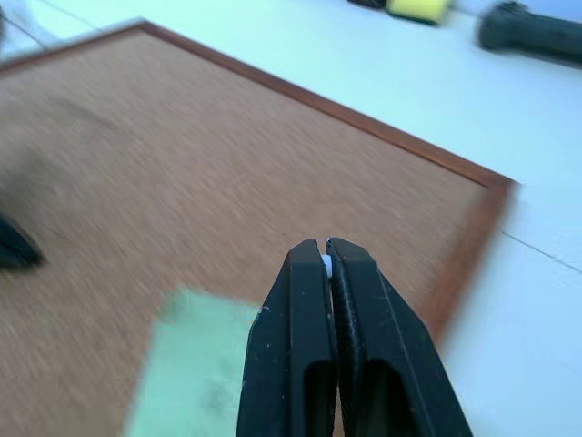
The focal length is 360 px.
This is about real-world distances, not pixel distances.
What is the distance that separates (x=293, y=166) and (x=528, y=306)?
0.155 meters

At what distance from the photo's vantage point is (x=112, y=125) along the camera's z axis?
0.254 metres

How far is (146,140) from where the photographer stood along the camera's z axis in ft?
0.803

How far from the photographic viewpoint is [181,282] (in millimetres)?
174

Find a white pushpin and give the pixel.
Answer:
(327, 264)

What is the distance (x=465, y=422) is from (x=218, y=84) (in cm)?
30.3

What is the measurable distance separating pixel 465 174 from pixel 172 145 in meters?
0.200

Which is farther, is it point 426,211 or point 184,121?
point 184,121

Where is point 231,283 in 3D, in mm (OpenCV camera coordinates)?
(-27, 32, 175)

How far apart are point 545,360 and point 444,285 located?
0.055 m

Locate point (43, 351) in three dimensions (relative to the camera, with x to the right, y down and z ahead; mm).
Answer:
(-102, 55, 148)

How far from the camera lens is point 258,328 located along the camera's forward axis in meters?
0.066

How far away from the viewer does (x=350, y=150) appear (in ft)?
0.834

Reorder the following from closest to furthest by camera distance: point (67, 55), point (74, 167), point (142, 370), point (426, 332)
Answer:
point (426, 332) < point (142, 370) < point (74, 167) < point (67, 55)

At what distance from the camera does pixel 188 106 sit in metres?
0.277

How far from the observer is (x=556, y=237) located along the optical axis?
0.712ft

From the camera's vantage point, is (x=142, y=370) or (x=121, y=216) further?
(x=121, y=216)

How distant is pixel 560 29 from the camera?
15.48 inches
